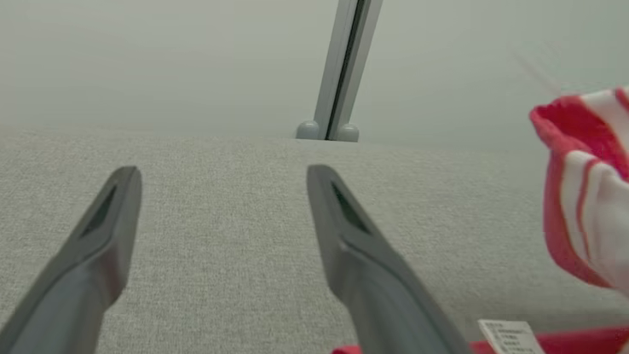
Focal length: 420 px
farther of pixel (144, 252) and pixel (459, 155): pixel (459, 155)
pixel (460, 124) distance to camera (cm): 83.1
closest to lens, pixel (622, 121) or pixel (583, 49): pixel (622, 121)
pixel (18, 260) depth estimate (cm): 21.6
